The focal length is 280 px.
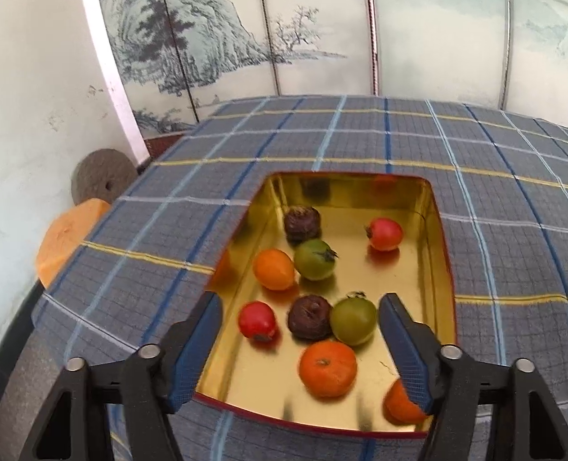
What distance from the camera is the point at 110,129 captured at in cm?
140.5

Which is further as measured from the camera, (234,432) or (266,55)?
(266,55)

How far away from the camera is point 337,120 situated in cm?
50.3

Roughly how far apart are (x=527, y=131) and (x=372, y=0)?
0.626 m

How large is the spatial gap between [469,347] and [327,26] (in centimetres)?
104.7

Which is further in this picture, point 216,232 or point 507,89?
point 507,89

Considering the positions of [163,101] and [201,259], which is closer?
[201,259]

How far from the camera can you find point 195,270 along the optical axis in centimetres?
28.1

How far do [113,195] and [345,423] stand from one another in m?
1.678

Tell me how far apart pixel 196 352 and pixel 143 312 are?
208 millimetres

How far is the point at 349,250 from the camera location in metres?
0.264

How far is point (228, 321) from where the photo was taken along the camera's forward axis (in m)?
0.227

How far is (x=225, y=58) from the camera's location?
3.594ft

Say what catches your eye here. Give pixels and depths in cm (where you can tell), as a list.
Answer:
- orange stool (65, 236): 67.7 cm
- blue-grey plaid cloth (342, 135): 44.8 cm
- folding screen (432, 22): 60.5 cm
- table (499, 206): 26.7 cm
- white wall (6, 121)

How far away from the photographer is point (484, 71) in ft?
2.118

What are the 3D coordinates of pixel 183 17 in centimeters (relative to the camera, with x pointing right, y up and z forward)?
(-49.7, 100.4, 96.4)

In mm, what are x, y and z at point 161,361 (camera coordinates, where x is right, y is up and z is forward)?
(-37, -39, 70)

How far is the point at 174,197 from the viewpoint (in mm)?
393
